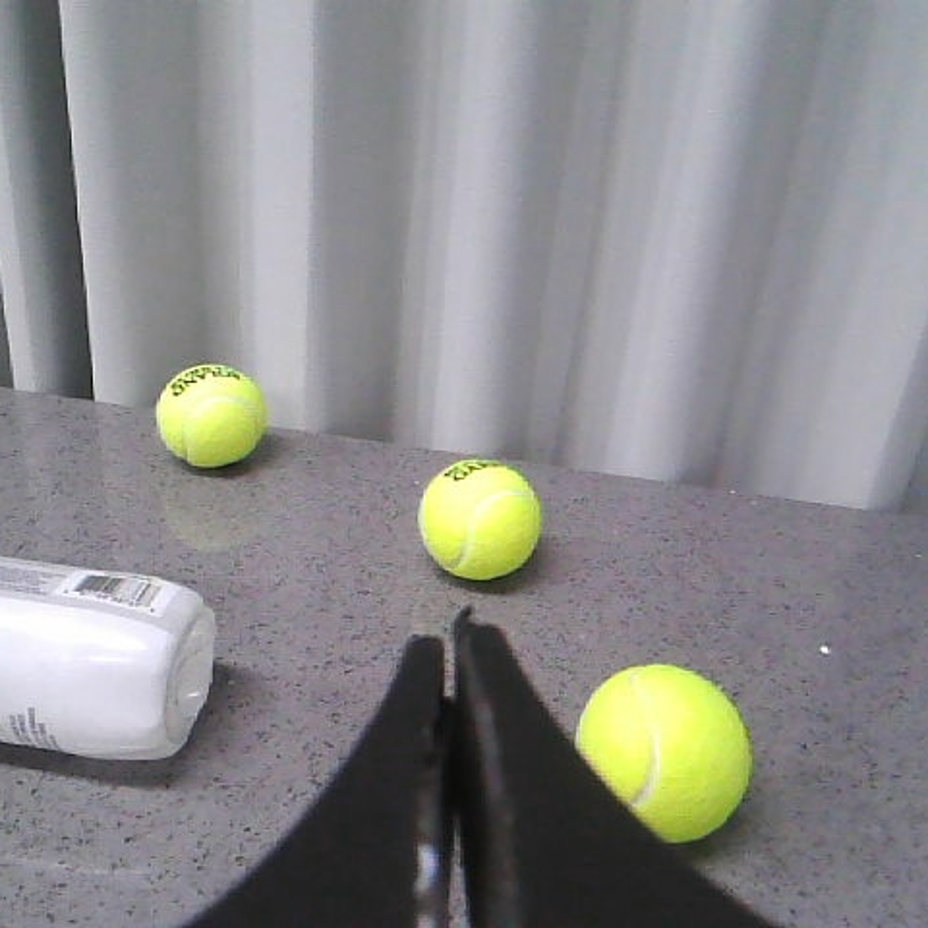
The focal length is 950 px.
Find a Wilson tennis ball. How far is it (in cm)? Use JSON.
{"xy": [209, 410], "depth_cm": 58.9}
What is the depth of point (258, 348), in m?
0.69
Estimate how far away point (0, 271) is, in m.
0.68
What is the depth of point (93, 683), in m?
0.36
